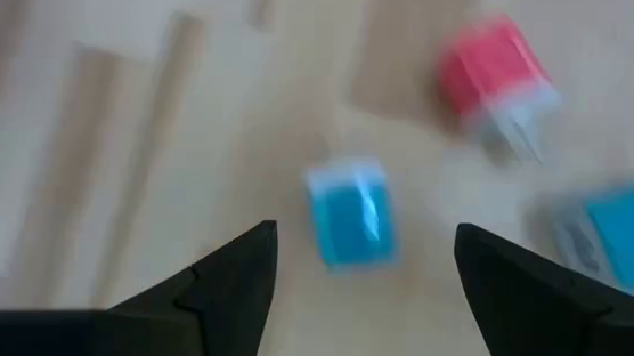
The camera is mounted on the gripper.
In this image, the depth of the light blue block at (351, 215) is roughly 12.9 centimetres.
Between the red block at (493, 72) and pixel (368, 145), the one closer to the camera is the red block at (493, 72).
Seen from the camera, of pixel (472, 62) and pixel (153, 281) the further one is pixel (153, 281).
Measured from the camera, pixel (550, 188) is 14.9 centimetres away.
Pixel (628, 284) is at a depth of 11.7 centimetres.
The range from the camera to pixel (460, 17) is 16.0 centimetres.
